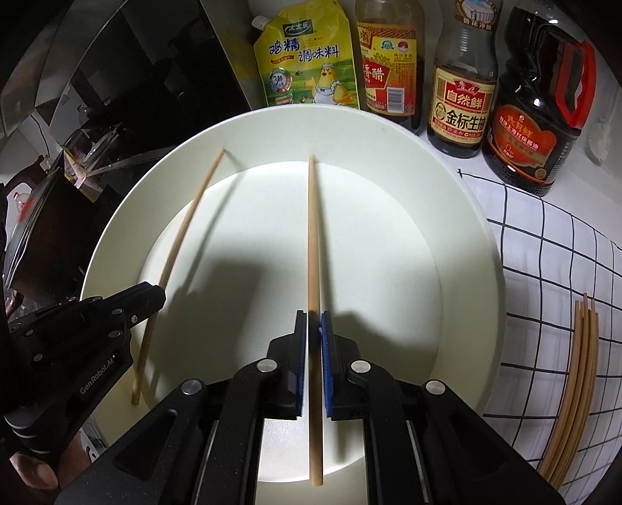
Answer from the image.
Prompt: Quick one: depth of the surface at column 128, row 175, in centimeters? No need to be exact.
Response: It's roughly 38 centimeters from the lens.

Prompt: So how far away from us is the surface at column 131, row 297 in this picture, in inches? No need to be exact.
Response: Its depth is about 5 inches.

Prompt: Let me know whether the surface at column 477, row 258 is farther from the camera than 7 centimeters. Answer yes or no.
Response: yes

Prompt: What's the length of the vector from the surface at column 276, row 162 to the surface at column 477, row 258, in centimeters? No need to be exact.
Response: That's roughly 19 centimeters.

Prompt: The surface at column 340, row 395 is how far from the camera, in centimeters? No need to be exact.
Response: 7 centimeters or so.

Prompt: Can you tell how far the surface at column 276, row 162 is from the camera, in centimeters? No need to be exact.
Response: Roughly 21 centimeters.

